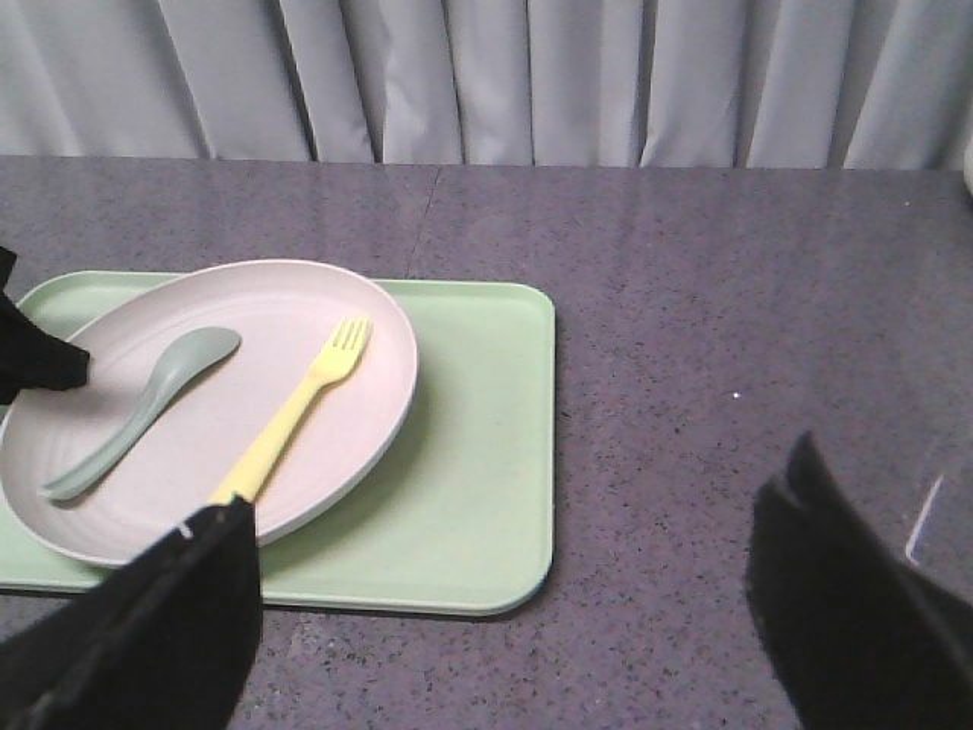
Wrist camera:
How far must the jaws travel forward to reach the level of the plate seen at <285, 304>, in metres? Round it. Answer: 0.39 metres.
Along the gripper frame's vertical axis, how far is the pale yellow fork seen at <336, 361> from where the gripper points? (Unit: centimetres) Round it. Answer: Down 10 centimetres.
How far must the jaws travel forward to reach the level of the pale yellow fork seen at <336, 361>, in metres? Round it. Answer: 0.34 metres.
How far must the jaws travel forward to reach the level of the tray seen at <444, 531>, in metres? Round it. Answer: 0.22 metres.
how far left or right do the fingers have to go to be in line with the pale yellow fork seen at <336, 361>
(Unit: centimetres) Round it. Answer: Left 10 centimetres.
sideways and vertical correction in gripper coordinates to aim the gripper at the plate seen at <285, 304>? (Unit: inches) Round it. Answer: Left 5 inches and down 3 inches.
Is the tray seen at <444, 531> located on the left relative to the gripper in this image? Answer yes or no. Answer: Yes.
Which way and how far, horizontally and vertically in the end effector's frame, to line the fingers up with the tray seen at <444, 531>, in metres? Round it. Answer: Left 0.02 metres and down 0.15 metres.
